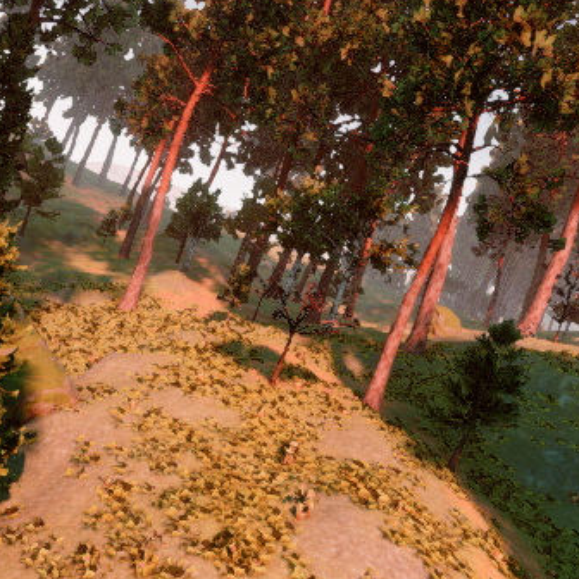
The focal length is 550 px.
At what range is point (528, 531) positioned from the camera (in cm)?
2195

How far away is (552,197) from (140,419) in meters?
63.5

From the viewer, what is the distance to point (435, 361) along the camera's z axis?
33611 mm

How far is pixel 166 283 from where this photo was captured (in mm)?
41054

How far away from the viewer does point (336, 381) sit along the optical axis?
2780 centimetres

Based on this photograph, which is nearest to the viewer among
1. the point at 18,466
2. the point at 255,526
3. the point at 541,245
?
the point at 255,526

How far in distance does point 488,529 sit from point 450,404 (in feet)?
32.4

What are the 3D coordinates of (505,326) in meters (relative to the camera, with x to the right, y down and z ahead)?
(8.11, 1.36, 22.38)

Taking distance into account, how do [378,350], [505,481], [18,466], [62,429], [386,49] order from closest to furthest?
[18,466], [62,429], [505,481], [378,350], [386,49]

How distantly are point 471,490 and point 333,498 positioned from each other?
28.6ft

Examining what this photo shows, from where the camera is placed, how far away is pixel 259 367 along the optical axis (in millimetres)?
24535

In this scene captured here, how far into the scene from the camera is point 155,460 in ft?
53.2

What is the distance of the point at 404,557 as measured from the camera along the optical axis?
14.3 meters

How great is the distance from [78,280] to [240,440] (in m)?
23.2

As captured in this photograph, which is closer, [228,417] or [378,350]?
[228,417]

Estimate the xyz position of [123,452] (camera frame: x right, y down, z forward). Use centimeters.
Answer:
(-512, 491, 1645)

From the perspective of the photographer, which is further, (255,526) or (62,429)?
(62,429)

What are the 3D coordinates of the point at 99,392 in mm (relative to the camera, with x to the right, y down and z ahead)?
(-7081, 3742, 19743)

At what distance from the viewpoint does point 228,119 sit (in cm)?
4956

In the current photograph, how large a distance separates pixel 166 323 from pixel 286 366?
9.17m

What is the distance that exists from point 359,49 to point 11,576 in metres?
39.0

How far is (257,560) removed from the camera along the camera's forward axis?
13199 mm

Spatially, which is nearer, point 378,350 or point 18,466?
point 18,466
